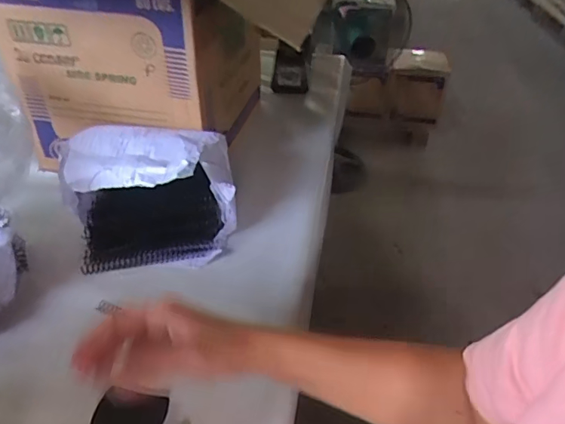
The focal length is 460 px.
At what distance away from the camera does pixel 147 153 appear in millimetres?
549

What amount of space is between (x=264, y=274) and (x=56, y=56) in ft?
1.236

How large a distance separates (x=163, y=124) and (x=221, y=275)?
0.215 meters

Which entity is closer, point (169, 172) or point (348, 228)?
point (169, 172)

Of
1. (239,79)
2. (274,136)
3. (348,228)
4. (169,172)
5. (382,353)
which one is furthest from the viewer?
(348,228)

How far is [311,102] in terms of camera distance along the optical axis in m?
0.899

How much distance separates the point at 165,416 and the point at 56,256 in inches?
10.70

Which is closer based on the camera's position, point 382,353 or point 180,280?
point 382,353

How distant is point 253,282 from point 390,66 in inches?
65.29

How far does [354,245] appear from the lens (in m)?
1.763

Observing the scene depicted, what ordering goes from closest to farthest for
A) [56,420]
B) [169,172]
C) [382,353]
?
[382,353] → [56,420] → [169,172]

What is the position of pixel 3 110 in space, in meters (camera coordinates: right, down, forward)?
(-0.333, -0.121, 0.555)

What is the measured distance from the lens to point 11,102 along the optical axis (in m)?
0.556

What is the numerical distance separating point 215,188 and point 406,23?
2.065 meters

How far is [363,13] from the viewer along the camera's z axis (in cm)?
186.9

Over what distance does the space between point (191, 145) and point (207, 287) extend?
16.8cm

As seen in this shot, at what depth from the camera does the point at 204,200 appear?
1.862 ft

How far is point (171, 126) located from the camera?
0.605m

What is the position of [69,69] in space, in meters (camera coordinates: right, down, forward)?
(-0.272, -0.181, 0.592)

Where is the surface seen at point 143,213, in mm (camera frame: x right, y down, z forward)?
(-170, 2, 569)

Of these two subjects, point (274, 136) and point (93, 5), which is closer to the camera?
point (93, 5)

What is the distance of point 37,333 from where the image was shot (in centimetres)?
49.2

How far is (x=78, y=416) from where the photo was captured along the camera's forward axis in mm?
408
